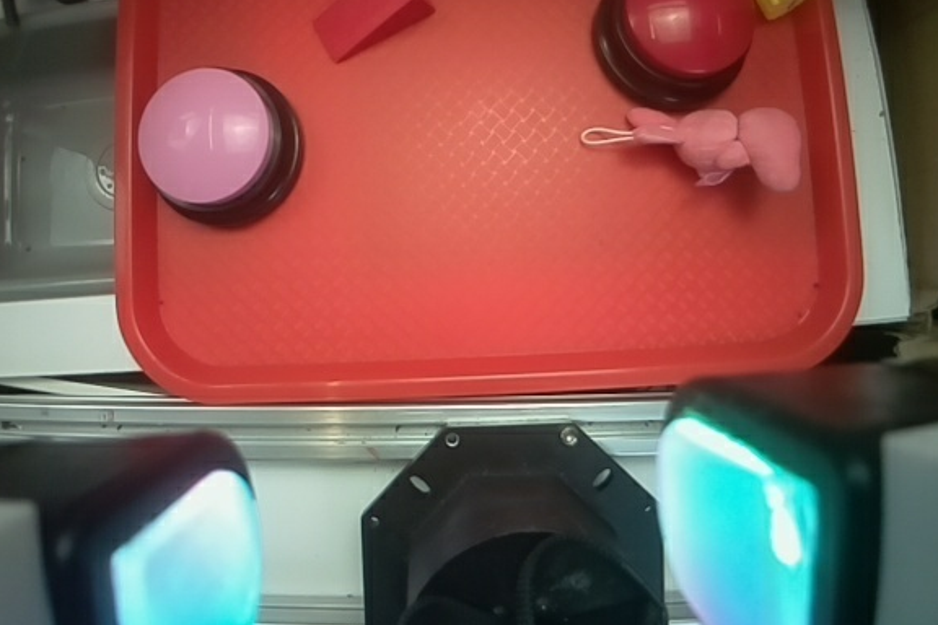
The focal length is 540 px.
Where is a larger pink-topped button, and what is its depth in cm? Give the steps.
Pixel: (209, 134)
Opposite edges: (148, 175), (263, 98)
Apparent size = sqrt((263 - 148)^2 + (175 - 98)^2) = 138 px
Actual size ≈ 7.2 cm
Distance = focal length * actual size / apparent size = 540 * 7.2 / 138 = 28.2 cm
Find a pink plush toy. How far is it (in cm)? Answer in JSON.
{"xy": [715, 142], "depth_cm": 27.1}
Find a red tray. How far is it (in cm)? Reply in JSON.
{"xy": [451, 253], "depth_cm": 29.5}
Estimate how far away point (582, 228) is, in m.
0.298
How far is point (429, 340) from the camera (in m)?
0.292
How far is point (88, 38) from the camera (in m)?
0.305
